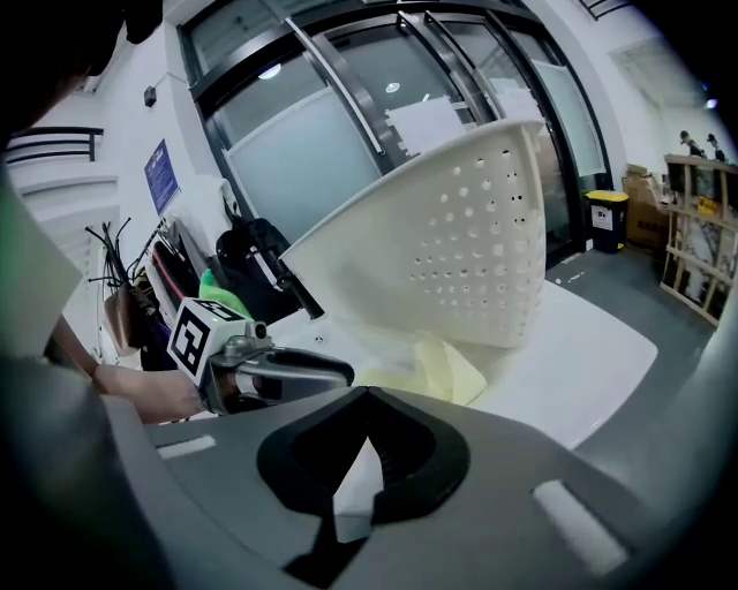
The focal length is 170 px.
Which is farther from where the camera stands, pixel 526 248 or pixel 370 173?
pixel 370 173

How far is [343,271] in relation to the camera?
0.613 feet

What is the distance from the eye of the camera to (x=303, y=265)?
0.791ft

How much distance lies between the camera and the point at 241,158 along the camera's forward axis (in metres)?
0.88

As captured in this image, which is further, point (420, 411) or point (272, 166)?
point (272, 166)

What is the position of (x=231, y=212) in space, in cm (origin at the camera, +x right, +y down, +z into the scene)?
(-62.7, -38.8, 62.7)

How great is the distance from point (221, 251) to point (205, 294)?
290mm

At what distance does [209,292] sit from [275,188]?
3.306ft

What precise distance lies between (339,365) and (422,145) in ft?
4.30

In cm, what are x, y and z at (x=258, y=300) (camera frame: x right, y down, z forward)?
(-39.4, 0.8, 56.5)

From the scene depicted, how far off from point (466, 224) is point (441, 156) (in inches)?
1.40

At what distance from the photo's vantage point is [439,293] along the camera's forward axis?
12.4 centimetres

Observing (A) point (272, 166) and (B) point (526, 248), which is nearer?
(B) point (526, 248)

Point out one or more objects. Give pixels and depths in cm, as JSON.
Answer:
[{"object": "basket wall", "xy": [461, 254], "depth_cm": 9.3}]

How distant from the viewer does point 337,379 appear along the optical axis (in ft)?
0.50

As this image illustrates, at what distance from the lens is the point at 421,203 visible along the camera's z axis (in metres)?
0.09

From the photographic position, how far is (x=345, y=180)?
100.4 centimetres

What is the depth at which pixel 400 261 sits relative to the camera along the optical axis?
12.5 centimetres
